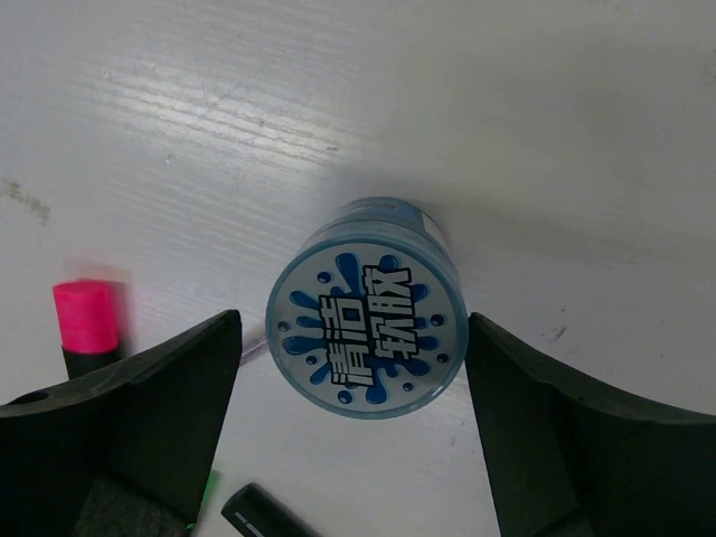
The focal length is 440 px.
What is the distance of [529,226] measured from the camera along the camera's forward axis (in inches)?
7.49

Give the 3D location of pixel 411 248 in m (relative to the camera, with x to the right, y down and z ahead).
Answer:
(0.012, -0.005, 0.125)

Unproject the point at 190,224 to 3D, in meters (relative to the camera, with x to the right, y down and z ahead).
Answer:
(-0.083, -0.019, 0.204)

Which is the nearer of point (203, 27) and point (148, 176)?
point (203, 27)

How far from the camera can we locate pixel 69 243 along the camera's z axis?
8.38 inches

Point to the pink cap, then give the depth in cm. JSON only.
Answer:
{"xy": [87, 319], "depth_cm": 20.8}

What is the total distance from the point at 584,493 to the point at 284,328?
93 millimetres

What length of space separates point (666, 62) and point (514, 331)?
125 mm

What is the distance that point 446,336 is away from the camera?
13.2cm

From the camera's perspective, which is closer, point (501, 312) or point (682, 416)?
point (682, 416)

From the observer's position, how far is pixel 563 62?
0.170 metres

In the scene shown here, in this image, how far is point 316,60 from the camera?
0.586 ft

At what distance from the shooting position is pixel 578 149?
179 millimetres

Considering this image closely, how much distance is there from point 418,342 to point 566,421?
6.6cm

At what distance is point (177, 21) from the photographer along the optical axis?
7.04 inches

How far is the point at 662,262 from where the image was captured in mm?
190

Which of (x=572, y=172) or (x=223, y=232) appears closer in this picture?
(x=572, y=172)

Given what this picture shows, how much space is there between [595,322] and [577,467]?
0.501ft
